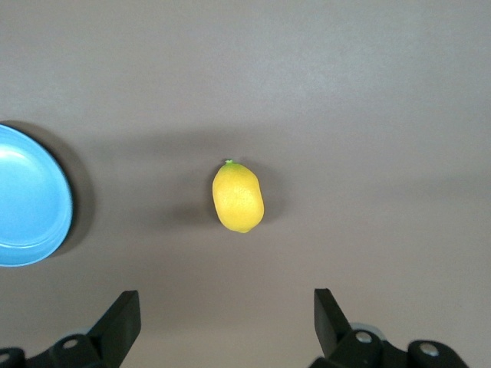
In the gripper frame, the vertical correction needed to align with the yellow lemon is 2.5 centimetres up.
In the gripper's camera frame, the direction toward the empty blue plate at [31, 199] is up.
